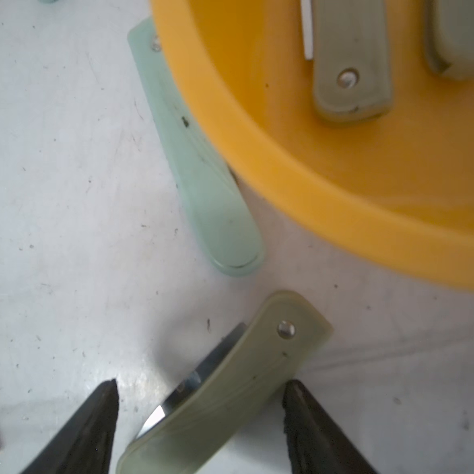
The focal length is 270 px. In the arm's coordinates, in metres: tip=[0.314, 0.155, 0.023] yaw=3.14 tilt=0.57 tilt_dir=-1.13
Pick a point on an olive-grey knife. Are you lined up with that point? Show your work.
Olive-grey knife: at (226, 388)
Going straight down, the gripper lands at: (202, 395)
Gap right in the image ≈ 0.009 m
Gap up in the image ≈ 0.005 m
Image right, in the arm's axes = (cos(yaw), sin(yaw)) = (cos(3.14), sin(3.14)) = (-1.000, 0.002)
Image up, in the arm's axes = (-sin(yaw), cos(yaw)) = (-0.002, -1.000)
Move = gap right · image right + gap up · image up = 0.009 · (-1.000, 0.002) + 0.005 · (-0.002, -1.000) = (-0.009, -0.005) m
Goal = tip + move = (0.314, 0.155) + (-0.009, -0.005) = (0.305, 0.150) m
Length of the move = √((-0.009)² + (-0.005)²) = 0.010 m
Lined up (within 0.02 m)? 0.010 < 0.02, so yes
